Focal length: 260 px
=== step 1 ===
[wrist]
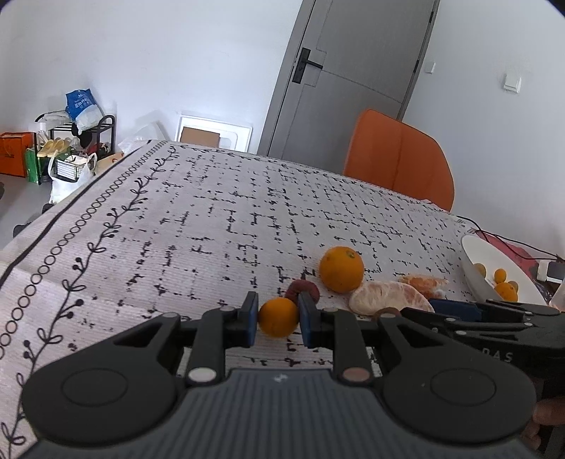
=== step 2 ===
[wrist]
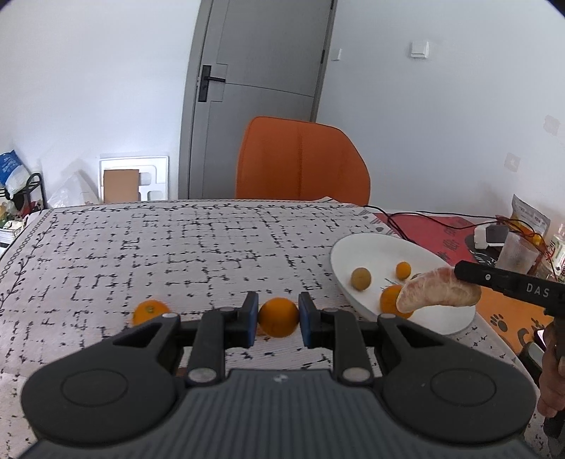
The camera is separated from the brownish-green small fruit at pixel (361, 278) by 30 cm.
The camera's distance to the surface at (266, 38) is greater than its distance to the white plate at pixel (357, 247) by 92 cm.
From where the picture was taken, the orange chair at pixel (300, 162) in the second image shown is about 80 cm away.
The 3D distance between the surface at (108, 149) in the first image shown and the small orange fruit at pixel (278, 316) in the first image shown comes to 181 cm.
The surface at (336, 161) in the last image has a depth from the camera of 83 cm.
